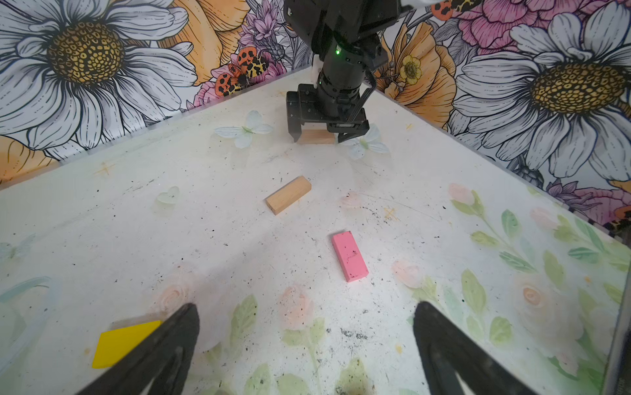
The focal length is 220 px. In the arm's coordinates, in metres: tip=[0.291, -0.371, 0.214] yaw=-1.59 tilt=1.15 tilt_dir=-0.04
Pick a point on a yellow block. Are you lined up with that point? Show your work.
Yellow block: at (117, 342)
Where the gripper would land if lowered vertically: (298, 358)
Error right in the picture ~ -0.192 m
Error up in the picture ~ 0.013 m
Picture right, in the arm's axes = (cos(yaw), sin(yaw)) = (cos(-1.59), sin(-1.59)) = (-0.019, -1.000)
Picture up, in the arm's axes = (-sin(yaw), cos(yaw)) = (1.000, -0.019)
Move = error right * picture right + error up * picture up = -0.192 * (-0.019, -1.000) + 0.013 * (1.000, -0.019) = (0.017, 0.192) m
New position = tip + move = (0.291, -0.371) + (0.017, 0.192) = (0.308, -0.179) m
Distance to move = sqrt(0.017**2 + 0.192**2) = 0.193 m
Lined up (within 0.02 m)? 0.193 >= 0.02, so no
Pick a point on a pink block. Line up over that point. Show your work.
Pink block: at (351, 261)
Where the gripper would land if lowered vertically: (298, 358)
Error right in the picture ~ 0.071 m
Error up in the picture ~ 0.097 m
Picture right, in the arm's axes = (cos(yaw), sin(yaw)) = (cos(-1.59), sin(-1.59)) = (-0.019, -1.000)
Picture up, in the arm's axes = (-sin(yaw), cos(yaw)) = (1.000, -0.019)
Move = error right * picture right + error up * picture up = 0.071 * (-0.019, -1.000) + 0.097 * (1.000, -0.019) = (0.096, -0.073) m
New position = tip + move = (0.291, -0.371) + (0.096, -0.073) = (0.387, -0.444) m
Distance to move = sqrt(0.096**2 + (-0.073)**2) = 0.121 m
Lined up to begin with (within 0.02 m)? 0.121 >= 0.02, so no
